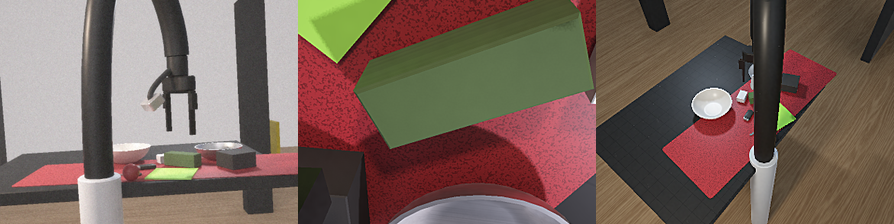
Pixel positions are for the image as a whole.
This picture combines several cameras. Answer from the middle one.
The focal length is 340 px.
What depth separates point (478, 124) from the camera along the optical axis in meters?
0.184

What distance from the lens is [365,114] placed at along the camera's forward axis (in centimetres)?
18.4

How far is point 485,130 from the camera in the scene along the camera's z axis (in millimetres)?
186

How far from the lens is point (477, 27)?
0.475 feet

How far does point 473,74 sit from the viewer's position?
0.435 feet

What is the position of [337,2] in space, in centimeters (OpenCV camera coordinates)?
(-4.7, -4.6, 14.9)

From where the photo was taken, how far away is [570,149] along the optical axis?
0.190 meters

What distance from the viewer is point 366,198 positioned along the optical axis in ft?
0.702

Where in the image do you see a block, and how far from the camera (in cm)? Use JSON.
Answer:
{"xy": [478, 72], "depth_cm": 13.2}

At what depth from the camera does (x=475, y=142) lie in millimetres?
191
